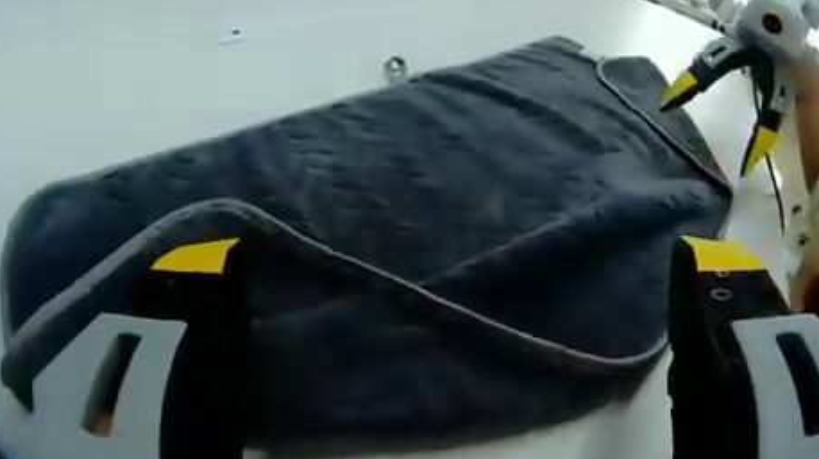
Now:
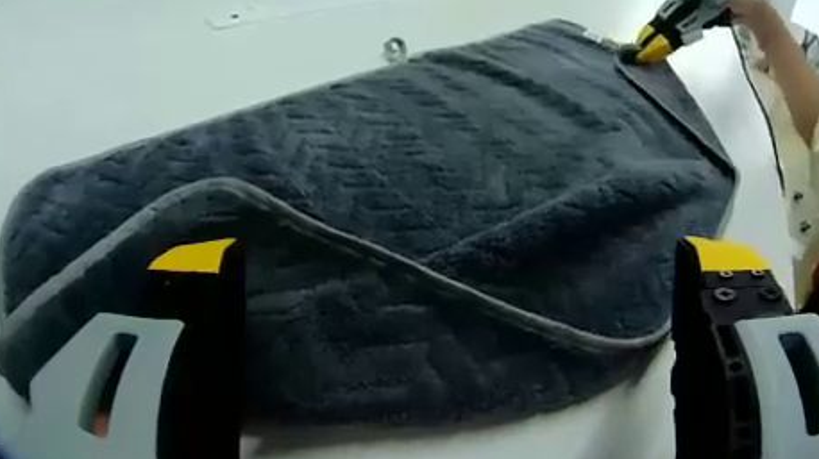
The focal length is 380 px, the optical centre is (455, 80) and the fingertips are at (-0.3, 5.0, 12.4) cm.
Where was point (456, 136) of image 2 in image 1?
[455, 158]
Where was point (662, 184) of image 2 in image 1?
[659, 206]
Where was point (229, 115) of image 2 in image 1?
[231, 133]
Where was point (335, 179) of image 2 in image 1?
[335, 201]
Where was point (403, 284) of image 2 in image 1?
[402, 306]
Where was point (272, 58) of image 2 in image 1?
[273, 75]
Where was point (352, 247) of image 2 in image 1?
[353, 269]
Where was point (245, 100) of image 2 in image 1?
[247, 119]
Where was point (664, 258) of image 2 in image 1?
[658, 277]
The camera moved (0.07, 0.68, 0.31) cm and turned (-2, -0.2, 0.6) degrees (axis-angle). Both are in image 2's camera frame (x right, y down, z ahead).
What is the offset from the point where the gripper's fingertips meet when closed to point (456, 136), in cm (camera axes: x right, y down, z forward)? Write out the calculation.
In image 1: (455, 158)
Lens distortion: small
With the camera's turn undone = (455, 158) rotated by (2, 0.2, -0.6) degrees = (457, 144)
Parallax in y = 144 - 136 = 8 px, too small to triangulate
Depth ≈ 25.9 cm
Right of the camera = (x - centre x) * depth / focal length = (456 - 455) * 25.9 / 380 = 0.1 cm
Down from the camera = (y - centre y) * depth / focal length = (136 - 80) * 25.9 / 380 = 3.8 cm
Offset = (right, down, depth) - fingertips = (0.1, 3.8, 25.9) - (-0.3, 5.0, 12.4) = (0.4, -1.2, 13.5) cm
Would the fingertips close on that exact spot? no
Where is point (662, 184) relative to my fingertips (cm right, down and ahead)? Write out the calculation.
In image 1: (659, 206)
Lens distortion: too large to triangulate
Depth ≈ 23.5 cm
Right of the camera ≈ 14.8 cm
Down from the camera ≈ 7.5 cm
Offset = (right, down, depth) - fingertips = (14.8, 7.5, 23.5) - (-0.3, 5.0, 12.4) = (15.1, 2.5, 11.1) cm
Would the fingertips close on that exact spot? no
